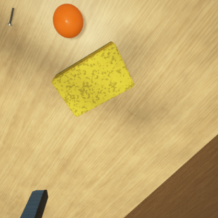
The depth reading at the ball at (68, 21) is 25 centimetres.
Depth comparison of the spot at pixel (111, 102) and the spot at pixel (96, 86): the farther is the spot at pixel (111, 102).
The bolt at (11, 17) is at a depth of 27 centimetres.
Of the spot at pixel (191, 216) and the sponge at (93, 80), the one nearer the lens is the sponge at (93, 80).
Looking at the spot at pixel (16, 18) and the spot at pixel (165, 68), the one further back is the spot at pixel (165, 68).
